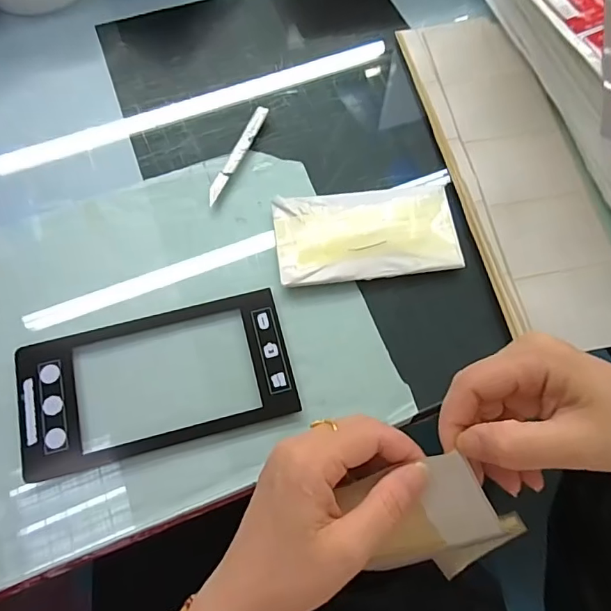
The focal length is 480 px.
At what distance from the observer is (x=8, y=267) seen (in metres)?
0.392

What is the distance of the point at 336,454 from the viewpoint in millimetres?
234

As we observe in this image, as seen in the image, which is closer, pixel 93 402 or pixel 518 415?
pixel 518 415

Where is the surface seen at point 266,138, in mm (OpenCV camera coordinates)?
(-36, -153, 441)

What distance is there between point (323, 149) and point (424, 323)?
184 mm

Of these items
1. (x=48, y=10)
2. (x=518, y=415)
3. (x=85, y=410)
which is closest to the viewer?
(x=518, y=415)

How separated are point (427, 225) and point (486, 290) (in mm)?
72

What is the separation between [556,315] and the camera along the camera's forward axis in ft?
1.253

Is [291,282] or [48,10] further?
[48,10]

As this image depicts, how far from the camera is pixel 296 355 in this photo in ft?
1.231

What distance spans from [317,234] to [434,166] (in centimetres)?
12.8

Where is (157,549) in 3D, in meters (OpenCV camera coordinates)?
(-0.172, 0.283, 0.559)

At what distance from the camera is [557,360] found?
0.227m

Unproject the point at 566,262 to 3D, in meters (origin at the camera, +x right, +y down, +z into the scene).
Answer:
(0.214, -0.035, 0.395)

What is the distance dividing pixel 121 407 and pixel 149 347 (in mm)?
48

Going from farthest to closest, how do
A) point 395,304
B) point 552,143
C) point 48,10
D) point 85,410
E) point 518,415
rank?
point 48,10 > point 552,143 > point 395,304 > point 85,410 > point 518,415

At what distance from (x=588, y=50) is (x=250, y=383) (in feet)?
1.205

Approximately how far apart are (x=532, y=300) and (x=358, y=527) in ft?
0.816

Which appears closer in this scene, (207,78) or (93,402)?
(93,402)

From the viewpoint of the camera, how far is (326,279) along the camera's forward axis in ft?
1.270

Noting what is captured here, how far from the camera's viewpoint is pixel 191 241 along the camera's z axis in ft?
1.350

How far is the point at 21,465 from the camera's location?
13.22 inches

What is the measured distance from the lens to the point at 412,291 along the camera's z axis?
0.394 m
